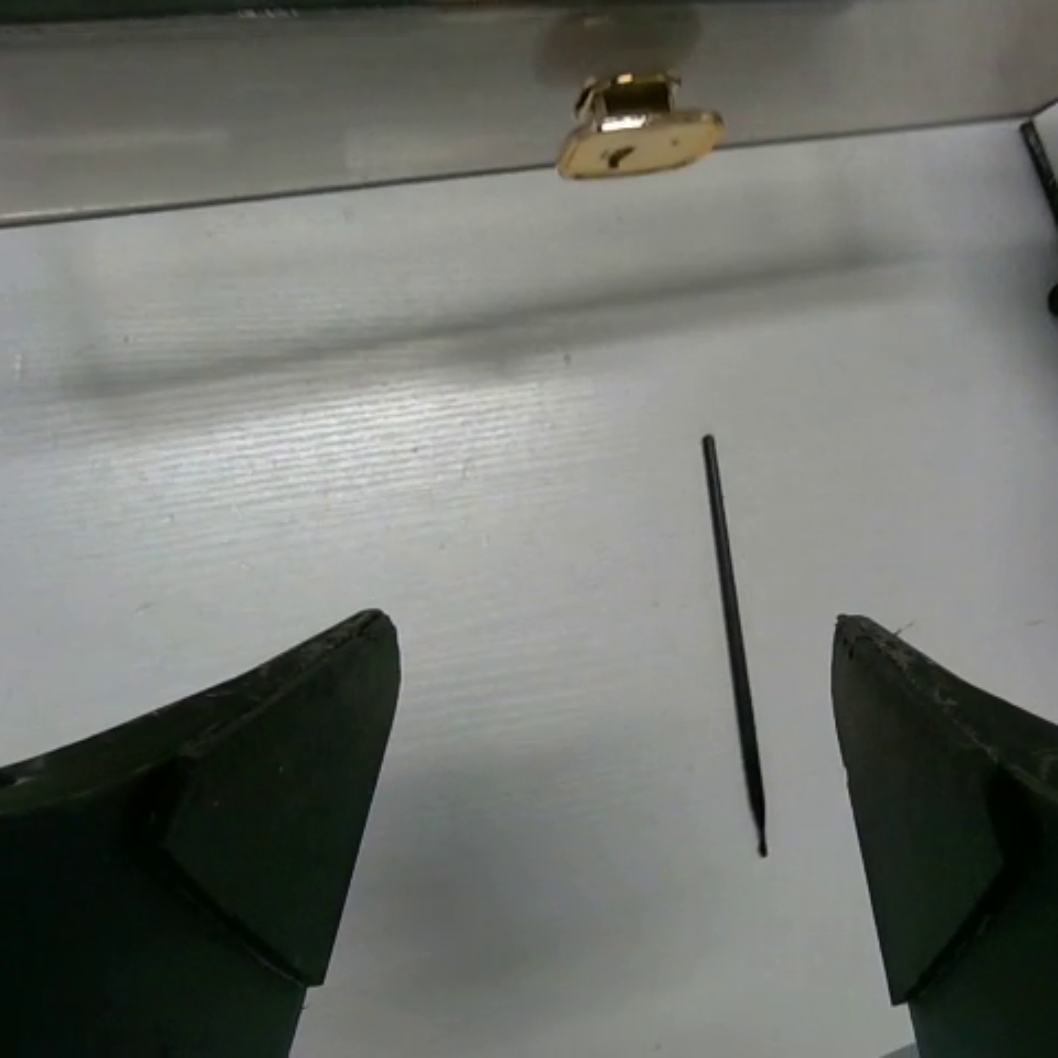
1. I'd like the distance from the camera to the gold knob. Reply in plain English.
I'd say 19.5 centimetres.
2. What distance is the thin black stick at column 710, row 446 from the camera at? Reply in plain English.
About 33.5 centimetres.
3. If you measured the gold knob with a tape, what would you get along its longest side? Reply in plain English.
It's about 3.4 centimetres long.
